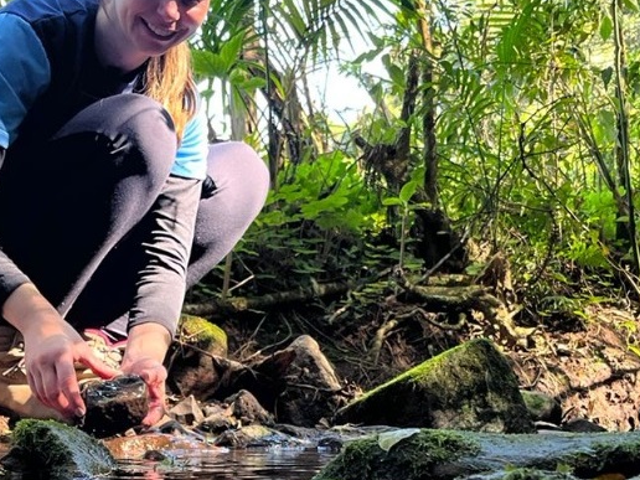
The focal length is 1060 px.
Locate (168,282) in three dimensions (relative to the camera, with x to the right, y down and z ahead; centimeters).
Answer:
(-36, 10, 251)

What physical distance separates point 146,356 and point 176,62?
0.79m

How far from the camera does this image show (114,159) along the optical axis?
8.02 feet

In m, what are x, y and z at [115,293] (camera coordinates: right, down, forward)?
(-0.51, 0.13, 2.63)

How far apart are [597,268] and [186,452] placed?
8.87ft

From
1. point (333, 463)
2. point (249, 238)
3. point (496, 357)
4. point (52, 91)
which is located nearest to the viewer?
point (333, 463)

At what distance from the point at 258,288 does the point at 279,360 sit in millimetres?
911

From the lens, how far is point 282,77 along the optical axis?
4507mm

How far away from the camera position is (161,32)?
93.9 inches

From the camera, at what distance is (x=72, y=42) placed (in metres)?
2.40

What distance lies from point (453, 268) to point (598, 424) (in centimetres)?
116

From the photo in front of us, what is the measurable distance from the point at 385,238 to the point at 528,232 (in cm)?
60

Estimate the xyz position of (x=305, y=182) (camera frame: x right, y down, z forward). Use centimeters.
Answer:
(-6, -23, 431)

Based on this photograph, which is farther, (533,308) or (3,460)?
(533,308)

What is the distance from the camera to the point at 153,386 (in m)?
2.11

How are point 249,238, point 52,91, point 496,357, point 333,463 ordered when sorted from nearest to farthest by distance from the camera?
point 333,463
point 52,91
point 496,357
point 249,238

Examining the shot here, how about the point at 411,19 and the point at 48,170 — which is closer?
the point at 48,170

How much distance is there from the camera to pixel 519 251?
4.30 metres

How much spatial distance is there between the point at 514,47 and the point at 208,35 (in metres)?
1.18

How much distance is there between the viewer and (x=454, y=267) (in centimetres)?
442

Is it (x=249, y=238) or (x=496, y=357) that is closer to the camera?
(x=496, y=357)

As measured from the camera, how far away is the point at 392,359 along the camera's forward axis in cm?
399

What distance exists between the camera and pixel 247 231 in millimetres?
4043
